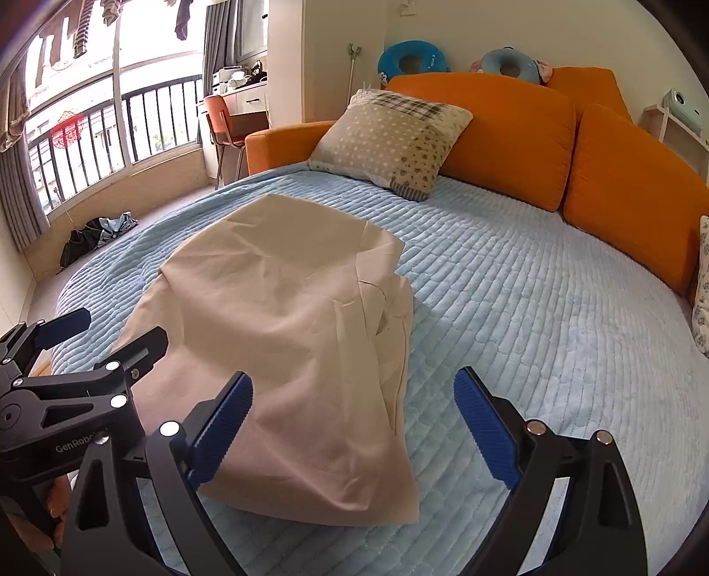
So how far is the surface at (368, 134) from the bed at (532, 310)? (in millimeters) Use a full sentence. Measured point to point, the surface at (368, 134) and the bed at (532, 310) are 583 mm apart.
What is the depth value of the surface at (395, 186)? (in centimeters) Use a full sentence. The estimated depth of the surface at (395, 186) from the camera is 62.8 cm.
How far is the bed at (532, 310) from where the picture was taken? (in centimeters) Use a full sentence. The estimated depth of the bed at (532, 310) from the camera is 33.4 cm.
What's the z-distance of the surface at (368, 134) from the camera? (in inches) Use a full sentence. The surface at (368, 134) is at a depth of 25.2 in.
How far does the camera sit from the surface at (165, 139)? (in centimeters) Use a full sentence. The surface at (165, 139) is at a depth of 179.3 cm.
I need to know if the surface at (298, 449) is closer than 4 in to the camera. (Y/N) N.
